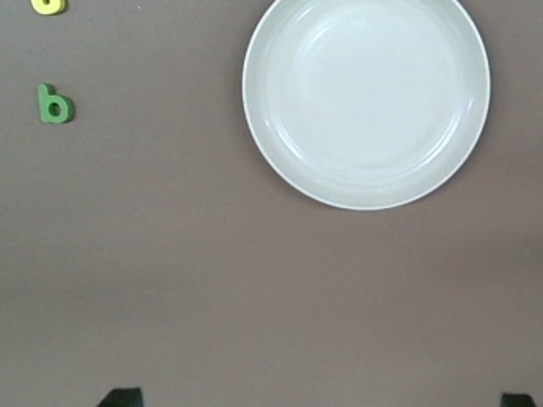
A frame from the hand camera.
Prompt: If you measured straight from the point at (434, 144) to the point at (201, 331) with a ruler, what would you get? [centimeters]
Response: 27.8 cm

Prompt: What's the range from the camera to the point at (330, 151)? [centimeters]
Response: 51.6 cm

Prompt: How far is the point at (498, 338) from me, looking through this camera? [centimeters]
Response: 54.5 cm

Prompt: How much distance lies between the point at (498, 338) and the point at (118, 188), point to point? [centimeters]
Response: 37.2 cm

